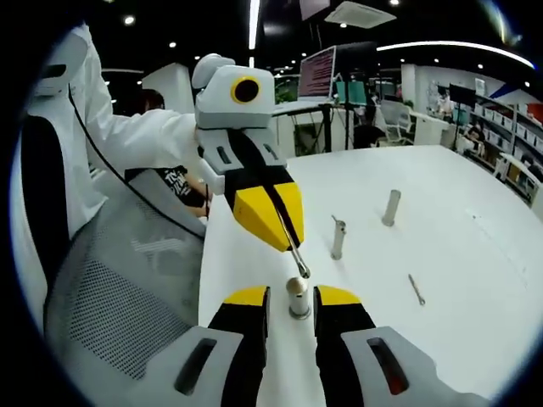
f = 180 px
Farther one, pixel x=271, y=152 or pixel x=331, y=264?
pixel x=331, y=264
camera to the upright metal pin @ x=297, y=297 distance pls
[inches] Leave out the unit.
5.8
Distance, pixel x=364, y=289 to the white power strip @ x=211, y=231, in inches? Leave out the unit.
no white power strip in view
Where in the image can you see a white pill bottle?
not in this picture
